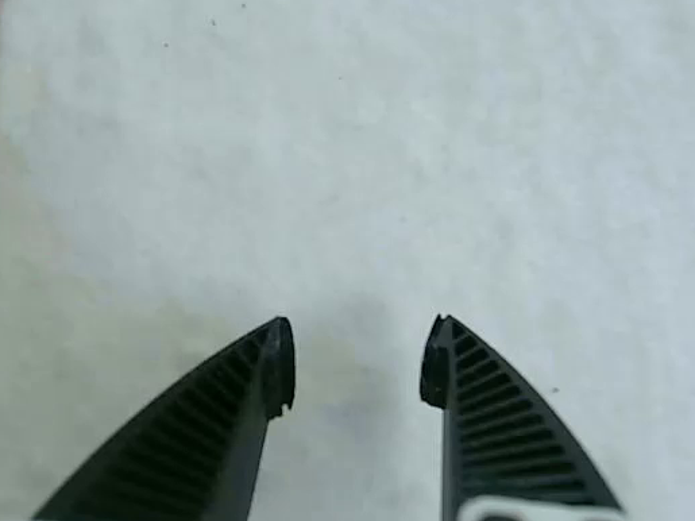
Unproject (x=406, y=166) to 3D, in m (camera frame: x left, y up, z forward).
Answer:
(-0.020, 0.032, 0.205)

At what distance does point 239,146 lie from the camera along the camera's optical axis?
0.200 meters

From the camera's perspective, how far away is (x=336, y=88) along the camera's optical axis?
8.11 inches

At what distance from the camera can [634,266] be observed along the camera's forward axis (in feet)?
0.680

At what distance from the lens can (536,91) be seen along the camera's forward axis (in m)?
0.213

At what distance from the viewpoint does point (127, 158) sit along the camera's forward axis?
0.196 metres

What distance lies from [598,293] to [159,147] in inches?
6.01

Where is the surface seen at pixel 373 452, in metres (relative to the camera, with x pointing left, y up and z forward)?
(-0.008, -0.061, 0.191)

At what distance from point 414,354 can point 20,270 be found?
126 mm

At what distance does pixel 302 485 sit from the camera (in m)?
0.187

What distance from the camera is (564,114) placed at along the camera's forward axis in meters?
0.213

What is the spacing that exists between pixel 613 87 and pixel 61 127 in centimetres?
18.6

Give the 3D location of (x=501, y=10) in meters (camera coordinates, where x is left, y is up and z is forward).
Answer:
(-0.054, 0.087, 0.216)

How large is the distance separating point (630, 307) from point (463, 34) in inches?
4.30

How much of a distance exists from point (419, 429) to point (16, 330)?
0.128 metres

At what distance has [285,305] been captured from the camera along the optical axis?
0.638 ft

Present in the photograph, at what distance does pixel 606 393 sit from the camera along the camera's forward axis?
0.200 meters

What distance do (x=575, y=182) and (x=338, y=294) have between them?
0.296 feet
